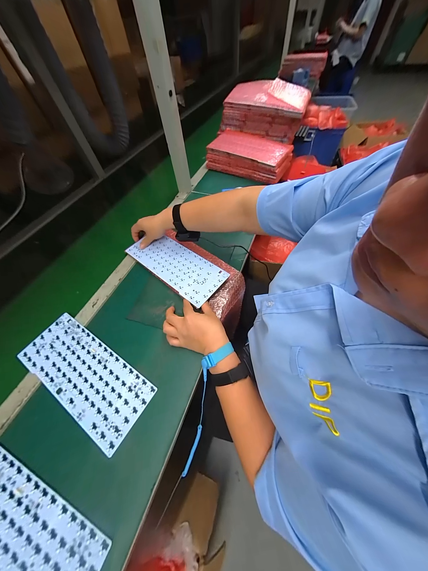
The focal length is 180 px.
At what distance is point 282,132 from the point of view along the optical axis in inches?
29.41

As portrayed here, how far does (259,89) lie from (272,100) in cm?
9.4

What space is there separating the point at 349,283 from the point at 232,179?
72.2 centimetres

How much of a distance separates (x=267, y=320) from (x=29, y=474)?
464 millimetres

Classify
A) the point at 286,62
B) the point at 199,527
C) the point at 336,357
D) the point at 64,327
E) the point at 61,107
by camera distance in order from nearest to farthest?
the point at 336,357, the point at 64,327, the point at 199,527, the point at 61,107, the point at 286,62

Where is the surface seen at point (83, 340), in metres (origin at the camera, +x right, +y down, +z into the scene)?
(-0.300, 0.126, 0.412)

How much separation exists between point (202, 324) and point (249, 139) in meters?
0.814

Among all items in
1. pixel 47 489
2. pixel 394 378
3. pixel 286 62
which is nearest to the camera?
pixel 394 378

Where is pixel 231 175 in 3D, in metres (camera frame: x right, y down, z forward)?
(0.076, -0.468, 0.767)

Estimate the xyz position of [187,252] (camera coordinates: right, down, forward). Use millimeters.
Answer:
(-78, -95, 522)

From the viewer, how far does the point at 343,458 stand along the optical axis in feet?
0.487

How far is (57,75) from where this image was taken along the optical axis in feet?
1.963

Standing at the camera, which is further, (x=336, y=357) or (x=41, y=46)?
(x=41, y=46)

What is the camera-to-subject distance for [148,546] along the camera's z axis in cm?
46.6

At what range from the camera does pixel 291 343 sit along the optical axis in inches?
8.79

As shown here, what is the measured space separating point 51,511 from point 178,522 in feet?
1.379

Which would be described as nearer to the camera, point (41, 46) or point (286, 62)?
point (41, 46)

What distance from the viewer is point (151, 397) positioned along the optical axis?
34.5 centimetres

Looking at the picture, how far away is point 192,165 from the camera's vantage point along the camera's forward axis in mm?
874

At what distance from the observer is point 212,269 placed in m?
0.481

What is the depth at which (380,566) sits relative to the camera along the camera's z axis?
0.349 ft

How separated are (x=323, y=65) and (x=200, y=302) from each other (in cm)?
239.1

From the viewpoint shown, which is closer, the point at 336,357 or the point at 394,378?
the point at 394,378
